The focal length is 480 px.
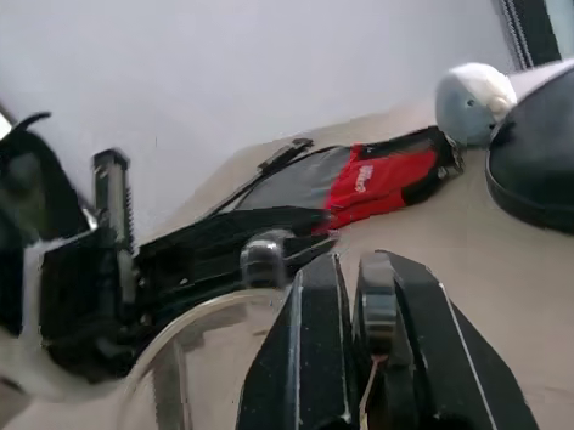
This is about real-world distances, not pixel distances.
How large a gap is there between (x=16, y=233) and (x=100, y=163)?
0.150 ft

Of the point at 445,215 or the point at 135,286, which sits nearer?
the point at 135,286

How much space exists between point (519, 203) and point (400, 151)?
6.10 inches

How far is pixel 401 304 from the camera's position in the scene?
2.91 inches

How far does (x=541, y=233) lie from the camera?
29.3cm

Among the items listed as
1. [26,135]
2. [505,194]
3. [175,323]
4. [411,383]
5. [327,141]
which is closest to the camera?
[411,383]

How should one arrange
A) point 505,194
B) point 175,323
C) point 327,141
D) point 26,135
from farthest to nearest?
1. point 26,135
2. point 327,141
3. point 505,194
4. point 175,323

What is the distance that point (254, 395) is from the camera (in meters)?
0.062

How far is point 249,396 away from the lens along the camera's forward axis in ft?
0.205

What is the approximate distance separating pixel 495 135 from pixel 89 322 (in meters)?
0.320

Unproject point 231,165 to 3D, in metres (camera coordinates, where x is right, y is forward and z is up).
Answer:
(-0.091, 0.797, 0.081)

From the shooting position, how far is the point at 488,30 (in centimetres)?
68.5

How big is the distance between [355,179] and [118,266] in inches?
12.48

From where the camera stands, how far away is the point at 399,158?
0.428 metres

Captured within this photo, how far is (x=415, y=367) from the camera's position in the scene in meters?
0.063

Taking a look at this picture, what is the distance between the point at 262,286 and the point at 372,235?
0.272 m

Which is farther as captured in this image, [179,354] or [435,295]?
[179,354]

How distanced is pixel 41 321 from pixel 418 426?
0.137 m

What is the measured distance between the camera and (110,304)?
0.153 metres

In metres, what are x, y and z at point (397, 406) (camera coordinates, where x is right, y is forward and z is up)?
(0.014, 0.060, -0.024)

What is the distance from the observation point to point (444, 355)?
6.3 centimetres

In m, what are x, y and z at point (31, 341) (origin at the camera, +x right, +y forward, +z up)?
(-0.080, 0.150, -0.040)

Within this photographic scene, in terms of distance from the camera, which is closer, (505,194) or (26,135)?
(505,194)
